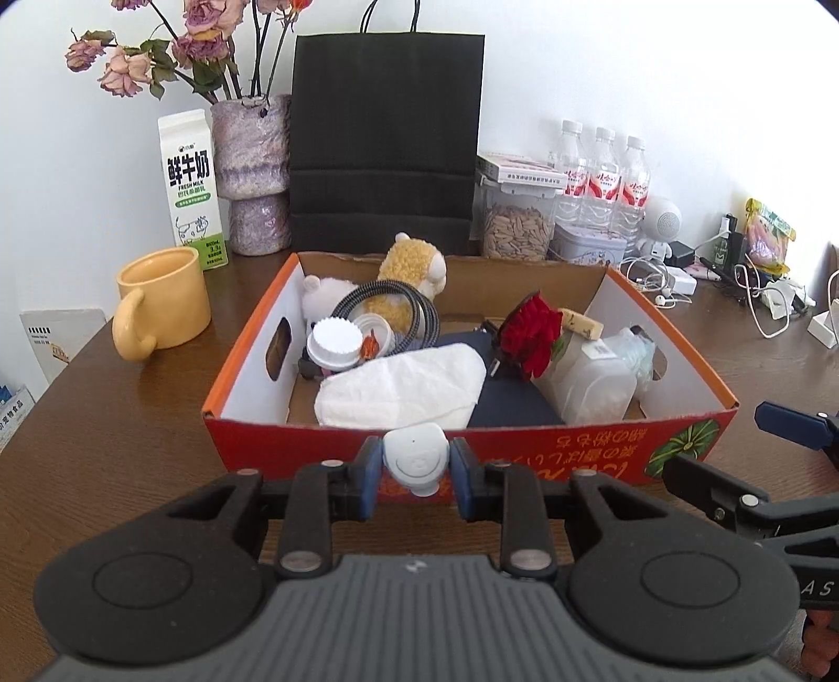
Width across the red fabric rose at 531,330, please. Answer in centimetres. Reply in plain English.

The span of the red fabric rose at 531,330 from edge to edge is 4.5cm.

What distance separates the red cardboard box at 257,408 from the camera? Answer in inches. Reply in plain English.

The depth of the red cardboard box at 257,408 is 9.0in.

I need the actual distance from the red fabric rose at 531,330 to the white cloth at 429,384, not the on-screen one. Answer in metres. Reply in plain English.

Between the red fabric rose at 531,330 and the white cloth at 429,384, the distance is 0.075m.

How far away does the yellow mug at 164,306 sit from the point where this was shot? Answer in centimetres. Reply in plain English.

From the lens, the yellow mug at 164,306 is about 31.7cm away.

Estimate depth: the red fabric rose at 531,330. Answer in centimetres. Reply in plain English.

The z-distance from the camera to the red fabric rose at 531,330 is 24.6cm.

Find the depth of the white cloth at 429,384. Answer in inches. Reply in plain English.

From the viewpoint of this photo, the white cloth at 429,384 is 9.9in away.

